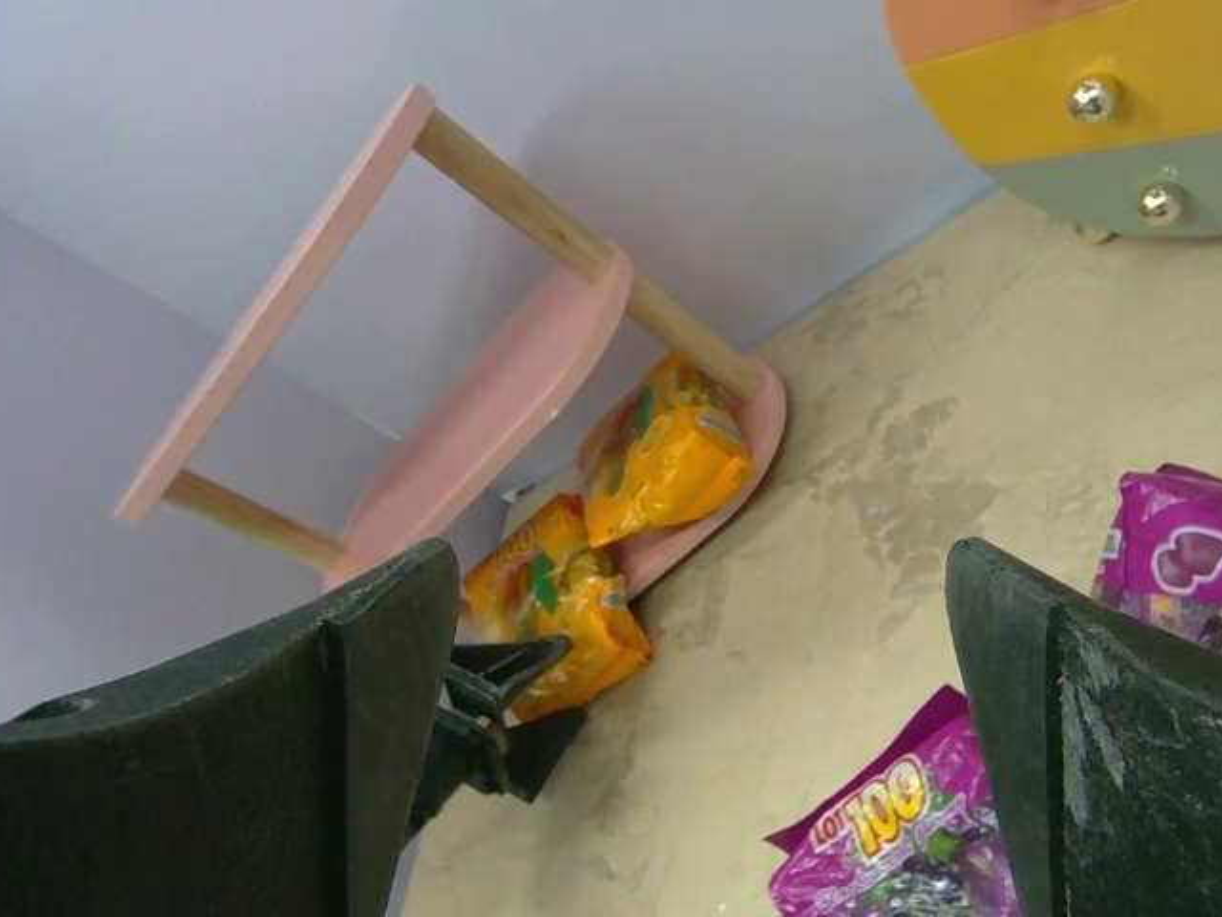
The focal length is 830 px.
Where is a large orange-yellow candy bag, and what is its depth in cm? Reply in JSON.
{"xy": [663, 457], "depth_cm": 60.1}
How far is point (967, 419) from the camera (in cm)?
53.8
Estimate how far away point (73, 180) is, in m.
0.75
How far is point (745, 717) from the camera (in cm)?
55.2
